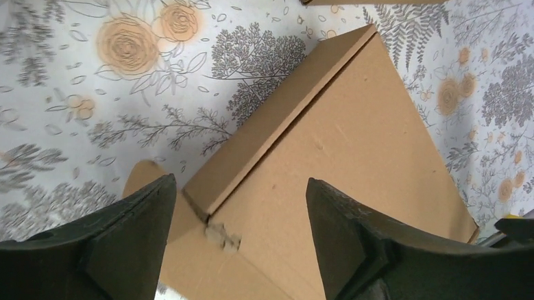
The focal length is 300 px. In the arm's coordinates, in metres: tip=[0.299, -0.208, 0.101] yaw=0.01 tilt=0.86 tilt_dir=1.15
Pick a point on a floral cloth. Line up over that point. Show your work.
Floral cloth: at (115, 74)
Going straight down, the gripper lands at: (190, 160)
Error right in the picture ≈ -0.052 m
Error up in the picture ≈ 0.063 m
Picture right, in the arm's axes = (cos(yaw), sin(yaw)) = (cos(0.01), sin(0.01)) = (1.000, 0.010)
Picture up, in the arm's axes = (-sin(yaw), cos(yaw)) = (-0.010, 1.000)
Move = error right × picture right + error up × picture up = -0.052 × (1.000, 0.010) + 0.063 × (-0.010, 1.000) = (-0.053, 0.062) m
Goal = tip + move = (0.299, -0.208) + (-0.053, 0.062) = (0.246, -0.146) m
Distance to move = √((-0.053)² + 0.062²) = 0.082 m
Lined up before moving (within 0.02 m)? 0.082 ≥ 0.02, so no
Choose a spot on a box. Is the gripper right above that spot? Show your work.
Box: at (334, 130)
Going straight down, the gripper lands at: (190, 160)
Error right in the picture ≈ 0.086 m
Error up in the picture ≈ 0.025 m
Picture right, in the arm's axes = (cos(yaw), sin(yaw)) = (cos(0.01), sin(0.01)) = (1.000, 0.010)
Picture up, in the arm's axes = (-sin(yaw), cos(yaw)) = (-0.010, 1.000)
Move = error right × picture right + error up × picture up = 0.086 × (1.000, 0.010) + 0.025 × (-0.010, 1.000) = (0.086, 0.026) m
Goal = tip + move = (0.299, -0.208) + (0.086, 0.026) = (0.385, -0.182) m
Distance to move = √(0.086² + 0.026²) = 0.090 m
Lined up (within 0.02 m)? 0.090 ≥ 0.02, so no
